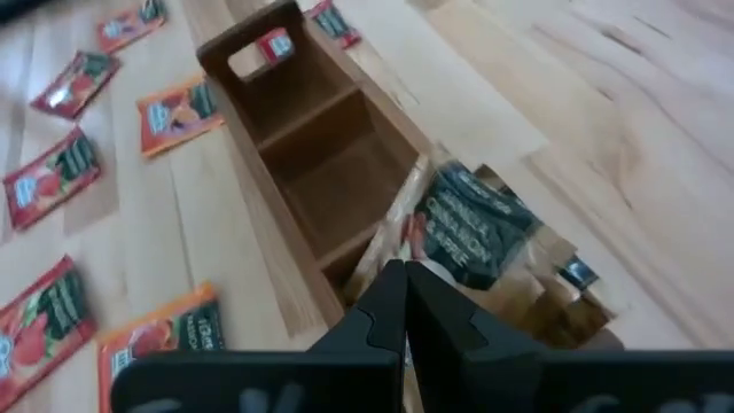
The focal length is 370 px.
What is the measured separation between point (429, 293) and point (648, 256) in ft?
0.469

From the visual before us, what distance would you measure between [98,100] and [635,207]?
420 millimetres

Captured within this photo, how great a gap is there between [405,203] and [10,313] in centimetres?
26.8

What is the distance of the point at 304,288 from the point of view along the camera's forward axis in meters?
0.201

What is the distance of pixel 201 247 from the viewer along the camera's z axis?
23.0cm

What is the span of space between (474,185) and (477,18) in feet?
0.652

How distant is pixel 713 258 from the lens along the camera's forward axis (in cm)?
16.2

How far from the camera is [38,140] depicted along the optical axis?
0.328 metres

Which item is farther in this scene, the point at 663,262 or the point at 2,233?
the point at 2,233

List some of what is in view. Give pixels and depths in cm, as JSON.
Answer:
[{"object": "tray", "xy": [301, 126], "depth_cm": 19.3}, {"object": "pale sachet", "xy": [400, 224], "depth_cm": 13.7}, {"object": "dark green sachet", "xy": [473, 224], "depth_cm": 12.0}]

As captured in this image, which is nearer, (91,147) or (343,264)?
(343,264)

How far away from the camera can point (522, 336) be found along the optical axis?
0.210 ft

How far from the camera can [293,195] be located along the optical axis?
0.223 metres

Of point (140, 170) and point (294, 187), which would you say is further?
point (140, 170)

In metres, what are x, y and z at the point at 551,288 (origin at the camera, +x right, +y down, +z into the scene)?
(0.052, 0.023, 0.107)

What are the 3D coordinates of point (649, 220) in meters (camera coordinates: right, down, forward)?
(0.134, 0.006, 0.176)

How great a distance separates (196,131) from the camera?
11.04 inches

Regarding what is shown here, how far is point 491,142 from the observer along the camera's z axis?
217 mm
